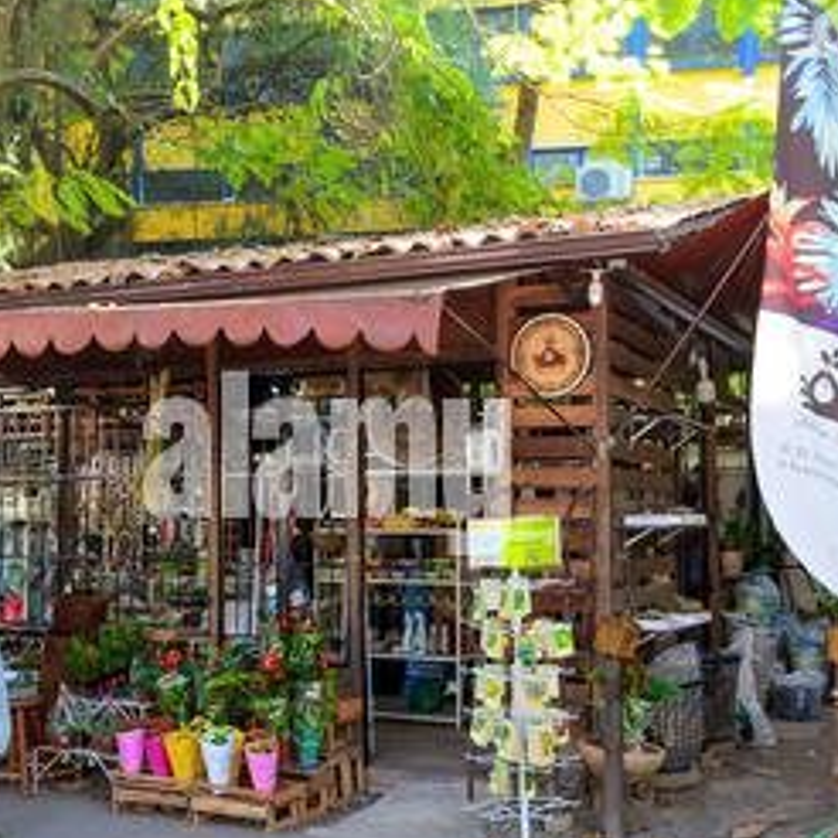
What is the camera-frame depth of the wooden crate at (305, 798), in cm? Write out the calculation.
Opposite edges: (275, 792), (343, 792)
Real size across the view ≈ 36.5 cm
Size in pixels = 343 − 275 = 68 px
Focal length ≈ 1320 px
Depth = focal length × real size ÷ size in pixels = 1320 × 36.5 ÷ 68 = 708.5 cm
